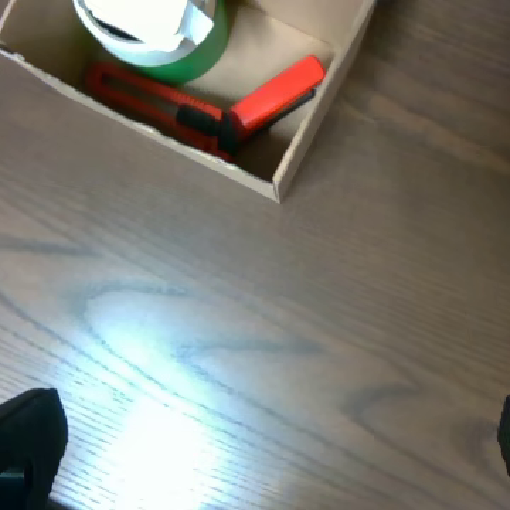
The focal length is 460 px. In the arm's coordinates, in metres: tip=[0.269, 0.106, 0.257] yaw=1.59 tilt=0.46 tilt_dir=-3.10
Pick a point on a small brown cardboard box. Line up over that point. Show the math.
Small brown cardboard box: at (285, 30)
Where the gripper would land: (284, 307)
Error right in the picture ≈ -0.001 m
Error up in the picture ≈ 0.219 m
Picture right, in the arm's axes = (cos(yaw), sin(yaw)) = (cos(1.59), sin(1.59)) = (-0.019, 1.000)
Picture up, in the arm's axes = (-sin(yaw), cos(yaw)) = (-1.000, -0.019)
Move = error right × picture right + error up × picture up = -0.001 × (-0.019, 1.000) + 0.219 × (-1.000, -0.019) = (-0.219, -0.005) m
Goal = tip + move = (0.269, 0.106) + (-0.219, -0.005) = (0.050, 0.101) m
Length of the move = √((-0.219)² + (-0.005)²) = 0.219 m
Lined up before moving (within 0.02 m)? 0.219 ≥ 0.02, so no
